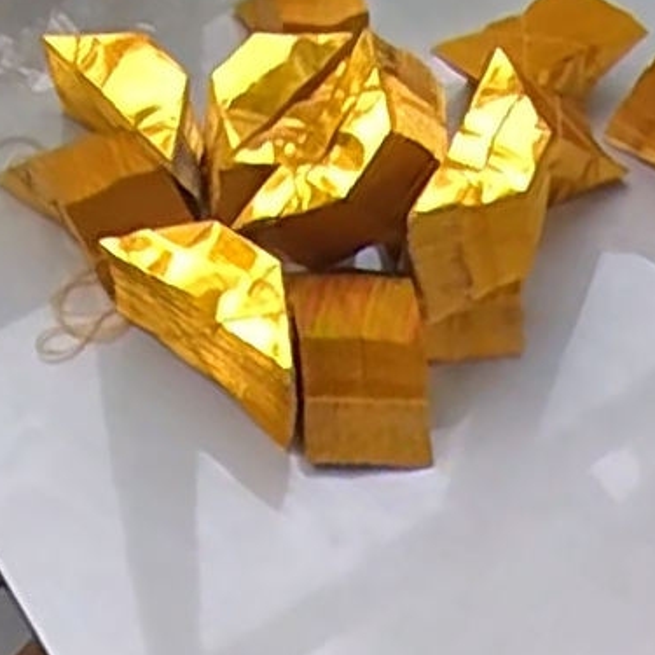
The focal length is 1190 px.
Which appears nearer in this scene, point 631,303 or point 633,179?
point 631,303

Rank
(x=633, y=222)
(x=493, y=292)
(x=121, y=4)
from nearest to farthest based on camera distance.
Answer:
1. (x=493, y=292)
2. (x=633, y=222)
3. (x=121, y=4)

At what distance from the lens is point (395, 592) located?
1.295 feet

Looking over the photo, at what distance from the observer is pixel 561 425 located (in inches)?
16.88

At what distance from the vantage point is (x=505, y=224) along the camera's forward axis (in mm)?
418

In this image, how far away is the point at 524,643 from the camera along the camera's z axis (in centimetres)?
38.0

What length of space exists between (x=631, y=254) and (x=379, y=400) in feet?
0.477

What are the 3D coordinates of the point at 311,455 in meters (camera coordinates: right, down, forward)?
(-0.006, 0.044, 0.416)

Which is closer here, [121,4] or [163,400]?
[163,400]

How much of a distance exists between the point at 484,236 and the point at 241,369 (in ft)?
0.315

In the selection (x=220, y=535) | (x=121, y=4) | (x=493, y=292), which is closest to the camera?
(x=220, y=535)

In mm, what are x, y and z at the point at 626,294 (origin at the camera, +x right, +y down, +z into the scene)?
(119, -13, 478)

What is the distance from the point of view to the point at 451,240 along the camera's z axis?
0.408 meters

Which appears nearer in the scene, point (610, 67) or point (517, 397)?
point (517, 397)

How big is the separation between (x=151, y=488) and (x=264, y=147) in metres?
0.136

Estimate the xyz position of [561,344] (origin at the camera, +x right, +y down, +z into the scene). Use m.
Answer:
(0.089, 0.006, 0.455)

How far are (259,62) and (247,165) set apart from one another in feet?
0.220

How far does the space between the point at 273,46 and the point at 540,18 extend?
0.420ft

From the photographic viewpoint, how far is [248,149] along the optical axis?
0.452m

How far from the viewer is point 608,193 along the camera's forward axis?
0.516 m

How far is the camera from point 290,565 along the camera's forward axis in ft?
1.316

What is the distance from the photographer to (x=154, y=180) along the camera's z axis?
0.454 m

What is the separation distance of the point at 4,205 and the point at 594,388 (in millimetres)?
246
